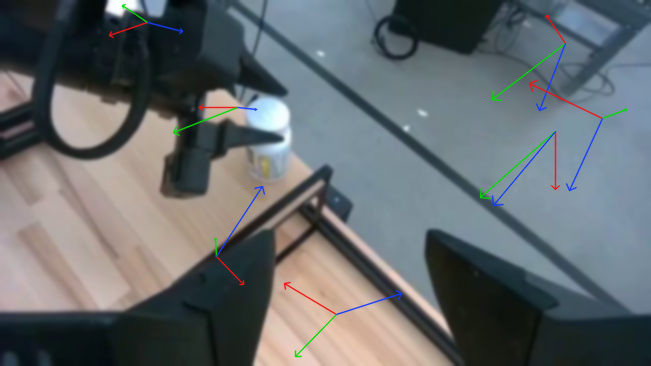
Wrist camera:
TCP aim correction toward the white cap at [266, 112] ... left by 2.6 in / up by 0.3 in
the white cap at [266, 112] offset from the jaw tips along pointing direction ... 9.3 in
